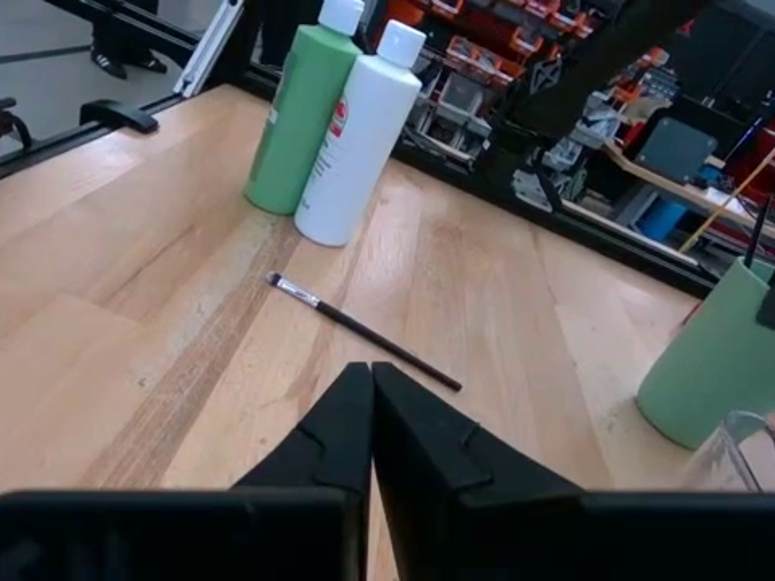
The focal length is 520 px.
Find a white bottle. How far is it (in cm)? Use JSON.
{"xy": [381, 91], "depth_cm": 34.2}
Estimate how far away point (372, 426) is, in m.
0.077
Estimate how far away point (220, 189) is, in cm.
42.2
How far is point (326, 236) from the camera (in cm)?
40.4
